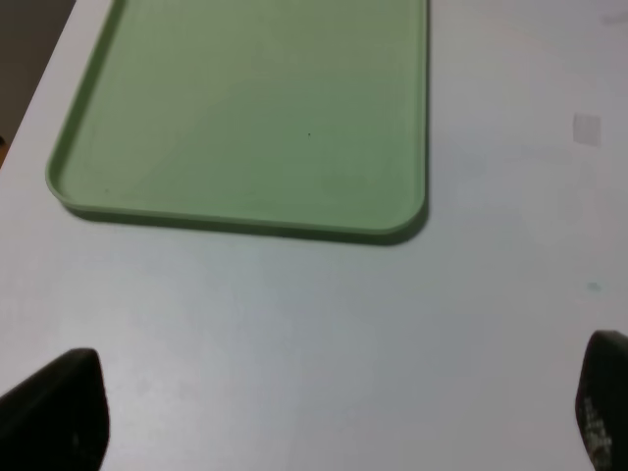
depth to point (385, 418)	33.4 centimeters
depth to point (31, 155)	43.4 centimeters
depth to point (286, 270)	38.2 centimeters
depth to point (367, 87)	45.9 centimeters
